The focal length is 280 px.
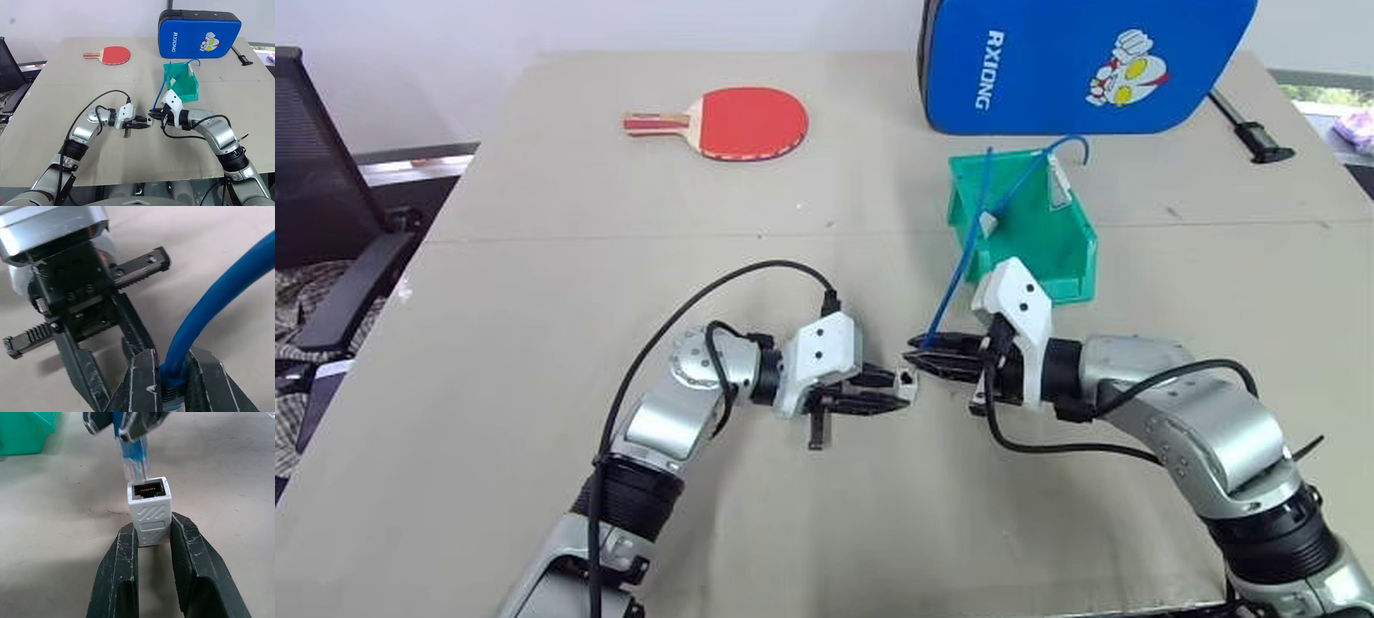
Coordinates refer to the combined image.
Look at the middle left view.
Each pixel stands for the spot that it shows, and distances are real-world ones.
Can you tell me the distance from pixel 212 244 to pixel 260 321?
9.2 cm

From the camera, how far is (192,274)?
0.220m

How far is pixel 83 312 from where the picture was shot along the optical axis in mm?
153

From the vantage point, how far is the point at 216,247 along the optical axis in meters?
0.241

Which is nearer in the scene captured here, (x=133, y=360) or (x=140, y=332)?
(x=133, y=360)

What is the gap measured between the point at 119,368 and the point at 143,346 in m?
0.043

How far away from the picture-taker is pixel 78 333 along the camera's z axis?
155 millimetres

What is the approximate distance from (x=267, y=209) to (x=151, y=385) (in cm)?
26.1

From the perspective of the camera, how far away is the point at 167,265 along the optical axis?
167 mm

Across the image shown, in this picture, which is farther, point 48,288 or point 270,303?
point 270,303

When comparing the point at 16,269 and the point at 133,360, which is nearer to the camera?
the point at 133,360

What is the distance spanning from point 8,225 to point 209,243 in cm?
18.5

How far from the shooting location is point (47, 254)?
5.05 inches

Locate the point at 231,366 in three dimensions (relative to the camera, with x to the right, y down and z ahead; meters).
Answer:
(0.056, 0.034, 0.162)

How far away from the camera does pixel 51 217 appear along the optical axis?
10.1cm

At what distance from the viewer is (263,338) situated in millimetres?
170

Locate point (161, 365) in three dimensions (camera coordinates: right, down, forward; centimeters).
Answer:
(0.7, 1.7, 8.2)

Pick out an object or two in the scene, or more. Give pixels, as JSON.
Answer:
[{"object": "blue cable", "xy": [238, 276]}]
